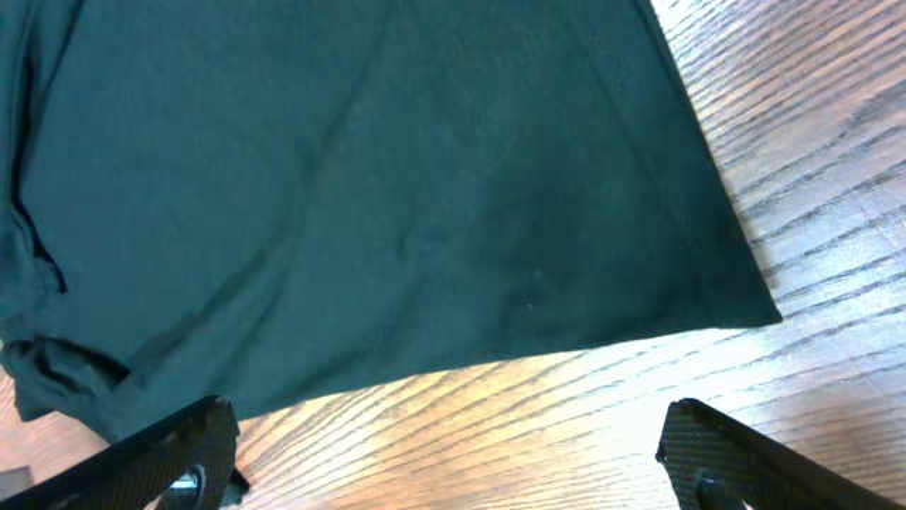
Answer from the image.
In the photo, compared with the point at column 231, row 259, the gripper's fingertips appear lower.
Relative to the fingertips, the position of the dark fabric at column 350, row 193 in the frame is higher.
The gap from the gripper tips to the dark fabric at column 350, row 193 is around 136mm.
